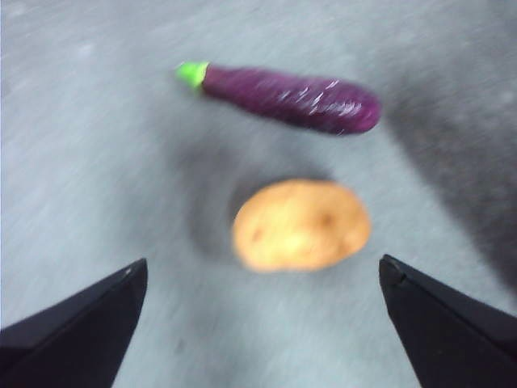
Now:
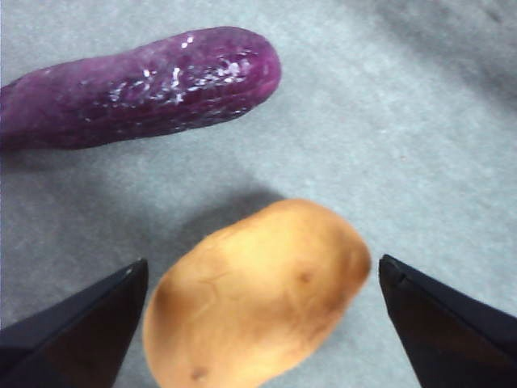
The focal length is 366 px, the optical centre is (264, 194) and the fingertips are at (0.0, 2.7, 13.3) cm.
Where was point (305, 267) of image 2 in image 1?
[331, 213]
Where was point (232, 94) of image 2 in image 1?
[342, 120]
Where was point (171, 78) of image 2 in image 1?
[315, 98]
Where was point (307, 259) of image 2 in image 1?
[333, 211]
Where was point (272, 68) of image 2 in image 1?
[373, 116]
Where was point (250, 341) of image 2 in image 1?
[289, 230]
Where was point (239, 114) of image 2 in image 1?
[341, 133]
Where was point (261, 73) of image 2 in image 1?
[364, 115]
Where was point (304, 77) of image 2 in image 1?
[393, 131]
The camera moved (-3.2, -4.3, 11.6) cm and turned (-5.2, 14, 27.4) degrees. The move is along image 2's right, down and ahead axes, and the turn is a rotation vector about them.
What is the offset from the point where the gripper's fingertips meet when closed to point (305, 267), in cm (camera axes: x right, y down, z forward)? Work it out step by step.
In image 1: (331, 213)
Lens distortion: small
Without the rotation = (331, 213) rotated by (5.2, -14, -27.4) degrees = (238, 169)
Parallax in y = 169 - 267 = -98 px
Pixels from centre = 169 - 194 = -25 px
Depth = (focal length * move down - pixels from centre * move ahead) / parallax = (366 * (-4.3) - (-25) * 11.6) / (-98) = (-1573.8 - (-290)) / (-98) = -1283.8 / (-98) = 13.1 cm
Right of the camera = (x - centre x) * depth / focal length = (305 - 264) * 13.1 / 366 = 1.5 cm
Down from the camera = (y - centre y) * depth / focal length = (267 - 194) * 13.1 / 366 = 2.6 cm
From the fingertips = (right, down, depth) - fingertips = (1.5, 2.6, 13.1) - (0.0, 2.7, 13.3) = (1.5, -0.1, -0.2) cm
If I closed now, would that point be between the fingertips? yes
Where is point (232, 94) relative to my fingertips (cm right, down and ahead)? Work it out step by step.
In image 1: (342, 120)
Lens distortion: small
Without the rotation = (342, 120) rotated by (5.2, -14, -27.4) degrees = (204, 80)
Parallax in x = 204 - 232 = -28 px
Pixels from centre = 204 - 264 = -60 px
Depth = (focal length * move right - pixels from centre * move ahead) / parallax = (366 * (-3.2) - (-60) * 11.6) / (-28) = (-1171.2 - (-696)) / (-28) = -475.2 / (-28) = 17.0 cm
Right of the camera = (x - centre x) * depth / focal length = (232 - 264) * 17.0 / 366 = -1.5 cm
Down from the camera = (y - centre y) * depth / focal length = (94 - 194) * 17.0 / 366 = -4.6 cm
From the fingertips = (right, down, depth) - fingertips = (-1.5, -4.6, 17.0) - (0.0, 2.7, 13.3) = (-1.5, -7.3, 3.7) cm
If I closed now, would that point be between the fingertips? no
